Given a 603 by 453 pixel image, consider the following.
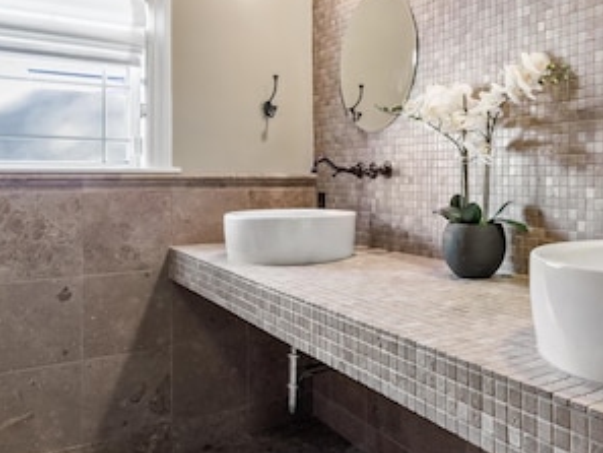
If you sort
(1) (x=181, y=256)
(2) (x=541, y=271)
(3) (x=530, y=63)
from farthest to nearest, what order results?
(1) (x=181, y=256) → (3) (x=530, y=63) → (2) (x=541, y=271)

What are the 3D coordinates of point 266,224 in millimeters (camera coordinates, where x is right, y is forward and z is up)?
(-95, 1989, 12)

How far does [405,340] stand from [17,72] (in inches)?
77.9

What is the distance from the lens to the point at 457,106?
1640 mm

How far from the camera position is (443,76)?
6.43 ft

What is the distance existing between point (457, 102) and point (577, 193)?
0.43 m

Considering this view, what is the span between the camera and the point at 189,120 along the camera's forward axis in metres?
2.61

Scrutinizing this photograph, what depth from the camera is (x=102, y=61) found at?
100.0 inches

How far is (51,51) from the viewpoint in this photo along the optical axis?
96.9 inches

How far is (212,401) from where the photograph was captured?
2.69 m

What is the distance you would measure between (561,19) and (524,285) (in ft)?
2.36

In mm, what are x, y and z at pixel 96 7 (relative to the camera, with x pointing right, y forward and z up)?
(-773, 2507, 866)

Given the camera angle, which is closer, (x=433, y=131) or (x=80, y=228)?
(x=433, y=131)

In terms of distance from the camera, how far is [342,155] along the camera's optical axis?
2.62 meters

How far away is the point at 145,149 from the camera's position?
259 cm

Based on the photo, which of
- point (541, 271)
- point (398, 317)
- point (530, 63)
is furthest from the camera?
point (530, 63)

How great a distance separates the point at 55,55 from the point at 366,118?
1186mm

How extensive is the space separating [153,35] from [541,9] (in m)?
1.63

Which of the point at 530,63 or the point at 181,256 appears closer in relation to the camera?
the point at 530,63

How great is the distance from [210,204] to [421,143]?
983 mm

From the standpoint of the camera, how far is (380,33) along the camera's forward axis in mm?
2283

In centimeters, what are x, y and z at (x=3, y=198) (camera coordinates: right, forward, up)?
(-99, 234, 11)

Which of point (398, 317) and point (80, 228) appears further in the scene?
point (80, 228)
